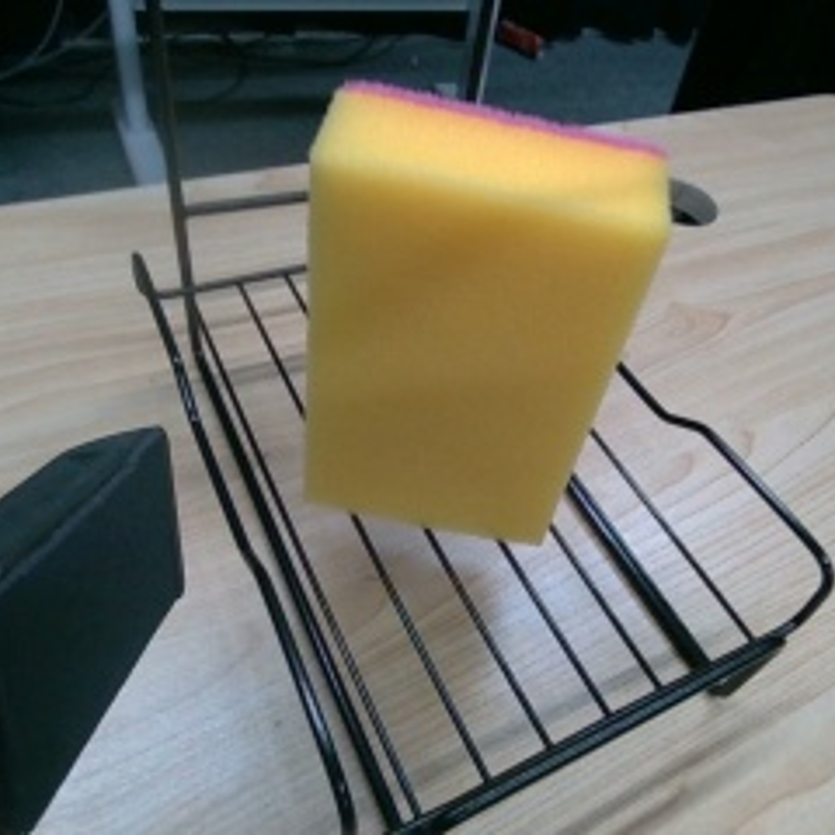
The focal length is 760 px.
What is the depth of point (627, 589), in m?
0.25
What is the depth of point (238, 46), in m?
1.82
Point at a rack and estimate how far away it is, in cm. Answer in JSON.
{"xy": [495, 652], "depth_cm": 21.5}
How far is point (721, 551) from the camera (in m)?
0.27
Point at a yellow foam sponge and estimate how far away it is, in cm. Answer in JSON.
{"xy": [488, 213], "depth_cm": 14.0}
